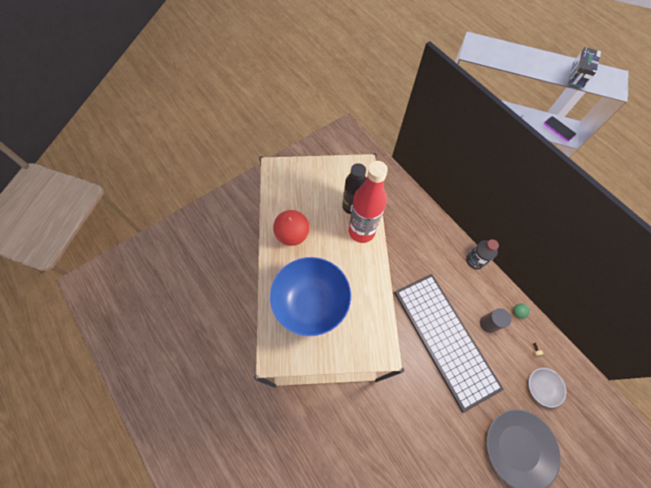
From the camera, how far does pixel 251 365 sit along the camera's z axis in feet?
3.292

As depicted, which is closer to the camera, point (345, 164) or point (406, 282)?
point (345, 164)

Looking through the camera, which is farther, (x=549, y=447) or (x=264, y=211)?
(x=549, y=447)

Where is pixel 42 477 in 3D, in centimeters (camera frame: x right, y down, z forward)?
(-124.9, 103.3, 163.3)

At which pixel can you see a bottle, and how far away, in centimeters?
(352, 185), 72.3 centimeters

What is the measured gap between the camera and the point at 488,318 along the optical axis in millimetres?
1006

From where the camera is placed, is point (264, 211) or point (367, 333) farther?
point (264, 211)

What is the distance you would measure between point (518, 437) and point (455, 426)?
160 mm

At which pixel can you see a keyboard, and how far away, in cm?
(448,343), 102.1 cm

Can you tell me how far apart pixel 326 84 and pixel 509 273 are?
1752 mm

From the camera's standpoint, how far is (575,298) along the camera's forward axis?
4.707 ft

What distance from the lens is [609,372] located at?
1506 millimetres

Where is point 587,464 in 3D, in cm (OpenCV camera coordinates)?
(65.8, 55.2, 92.7)

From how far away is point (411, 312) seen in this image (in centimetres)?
105.3

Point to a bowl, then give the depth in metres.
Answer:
(310, 296), 0.740 metres

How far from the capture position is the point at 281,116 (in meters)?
2.469

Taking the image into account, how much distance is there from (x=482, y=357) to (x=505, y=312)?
138 millimetres

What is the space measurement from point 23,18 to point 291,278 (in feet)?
7.665

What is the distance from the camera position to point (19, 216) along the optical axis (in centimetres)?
162.8

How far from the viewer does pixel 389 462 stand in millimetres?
919
